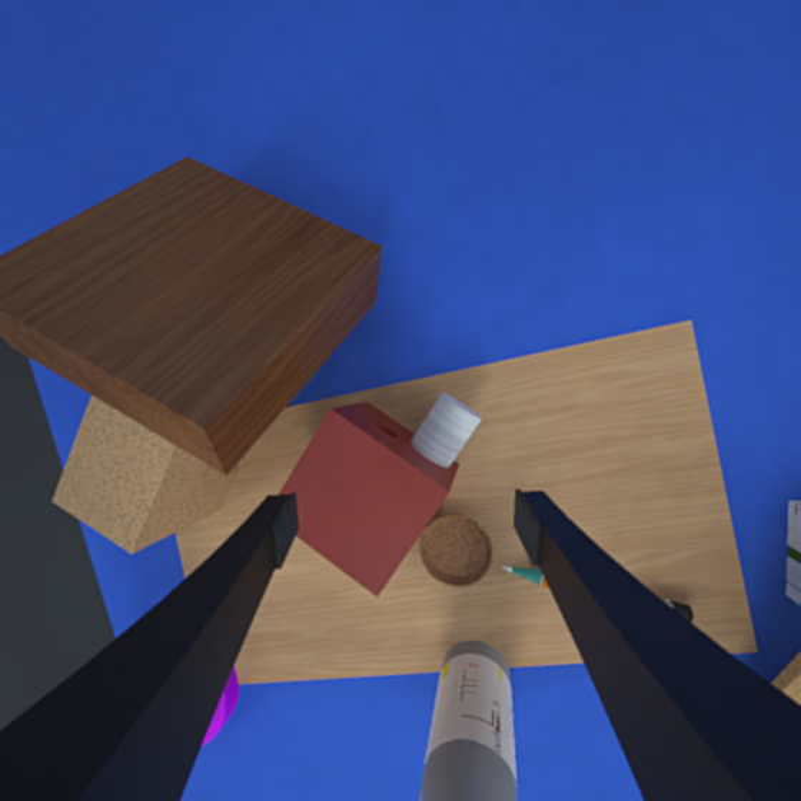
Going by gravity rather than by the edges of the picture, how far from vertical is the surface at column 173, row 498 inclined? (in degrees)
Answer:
Approximately 0°.
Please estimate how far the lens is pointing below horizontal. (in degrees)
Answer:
Approximately 77°.
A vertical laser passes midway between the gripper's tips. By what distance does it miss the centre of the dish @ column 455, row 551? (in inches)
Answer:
Approximately 3.0 inches.
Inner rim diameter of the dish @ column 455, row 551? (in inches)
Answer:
Approximately 1.9 inches.
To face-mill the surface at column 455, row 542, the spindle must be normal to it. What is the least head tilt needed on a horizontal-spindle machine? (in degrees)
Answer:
Approximately 90°.
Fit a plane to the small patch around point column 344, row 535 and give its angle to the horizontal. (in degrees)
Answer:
Approximately 0°.
